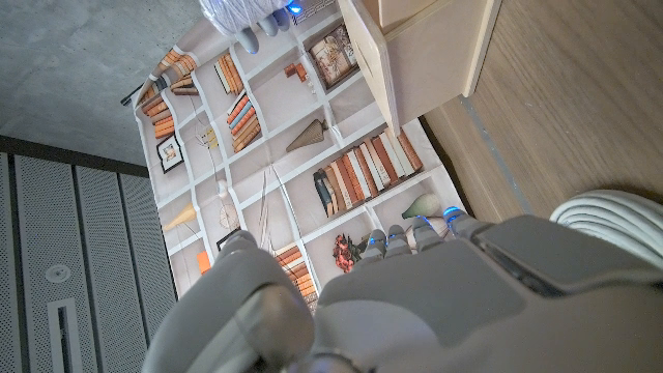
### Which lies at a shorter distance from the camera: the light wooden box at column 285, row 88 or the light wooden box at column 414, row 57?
the light wooden box at column 414, row 57

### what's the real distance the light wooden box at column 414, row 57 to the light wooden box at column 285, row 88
55.1 centimeters

